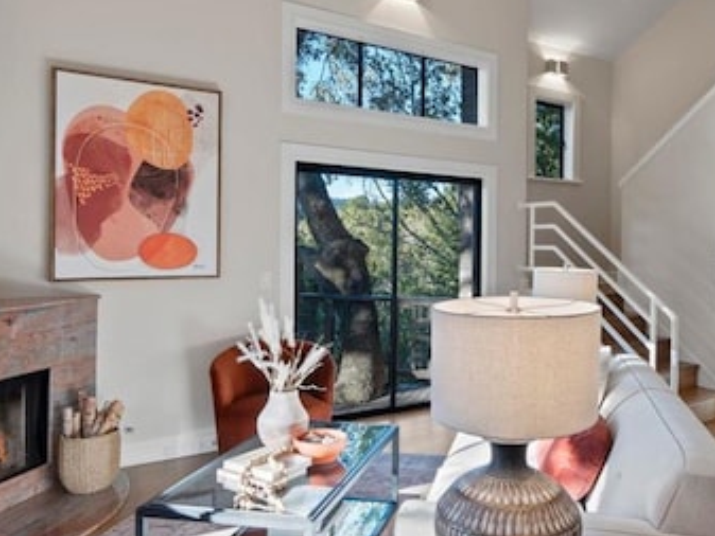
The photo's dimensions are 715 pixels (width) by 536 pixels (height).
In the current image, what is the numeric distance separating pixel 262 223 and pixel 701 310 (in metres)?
3.72

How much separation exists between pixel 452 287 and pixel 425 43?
199 centimetres

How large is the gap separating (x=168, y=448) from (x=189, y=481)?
5.69ft

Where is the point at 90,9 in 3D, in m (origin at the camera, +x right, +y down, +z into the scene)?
(-1.50, -1.49, 4.05)

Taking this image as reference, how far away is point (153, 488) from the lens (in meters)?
3.91

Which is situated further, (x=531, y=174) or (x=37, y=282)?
(x=531, y=174)

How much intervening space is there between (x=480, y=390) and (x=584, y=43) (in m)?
6.15

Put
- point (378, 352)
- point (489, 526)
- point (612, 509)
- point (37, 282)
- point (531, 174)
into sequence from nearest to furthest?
1. point (489, 526)
2. point (612, 509)
3. point (37, 282)
4. point (378, 352)
5. point (531, 174)

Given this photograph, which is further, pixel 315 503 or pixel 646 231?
pixel 646 231

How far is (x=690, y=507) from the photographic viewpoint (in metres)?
1.71

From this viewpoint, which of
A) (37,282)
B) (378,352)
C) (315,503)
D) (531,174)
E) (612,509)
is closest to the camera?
(612,509)

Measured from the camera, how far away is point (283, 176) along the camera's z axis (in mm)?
4668

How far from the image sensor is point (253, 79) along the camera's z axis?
452cm

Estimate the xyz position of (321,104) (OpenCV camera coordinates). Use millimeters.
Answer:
(-233, -1166, 4777)

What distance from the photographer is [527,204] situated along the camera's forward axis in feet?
19.1

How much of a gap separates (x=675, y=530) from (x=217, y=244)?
11.0 ft

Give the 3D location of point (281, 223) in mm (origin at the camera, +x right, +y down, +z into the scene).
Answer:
(-495, -312, 4691)

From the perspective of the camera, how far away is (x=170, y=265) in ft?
14.2

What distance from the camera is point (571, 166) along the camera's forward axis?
263 inches

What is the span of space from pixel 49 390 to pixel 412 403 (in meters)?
2.64

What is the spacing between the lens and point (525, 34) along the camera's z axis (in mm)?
5603

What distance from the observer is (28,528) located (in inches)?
130

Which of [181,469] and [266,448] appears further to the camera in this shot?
[181,469]
